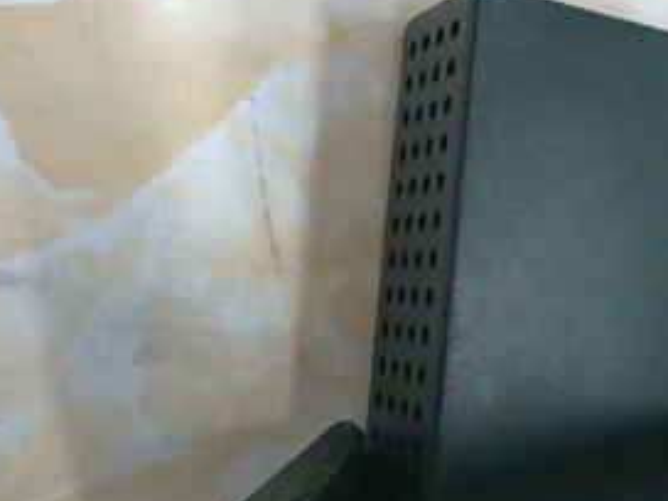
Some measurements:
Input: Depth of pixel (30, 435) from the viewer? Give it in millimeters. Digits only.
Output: 143
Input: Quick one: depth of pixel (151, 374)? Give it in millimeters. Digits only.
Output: 147
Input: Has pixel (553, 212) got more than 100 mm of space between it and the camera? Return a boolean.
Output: True
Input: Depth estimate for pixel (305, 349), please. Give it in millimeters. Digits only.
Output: 153
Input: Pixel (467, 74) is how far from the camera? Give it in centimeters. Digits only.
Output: 13.3
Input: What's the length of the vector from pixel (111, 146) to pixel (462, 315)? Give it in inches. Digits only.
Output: 2.0
